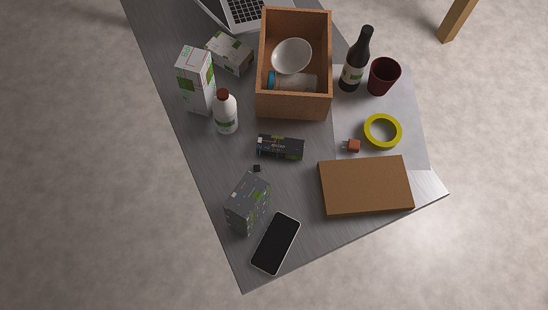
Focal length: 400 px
By my estimate, the phone located at column 274, row 243 is ninety-seven centimetres from the camera.
The bottle located at column 225, row 112 sits one hundred centimetres from the camera.
Measured from the camera, the box located at column 280, row 146 is one hundred six centimetres away.
The spot at column 434, row 164 appears at a camera distance of two hundred thirteen centimetres.
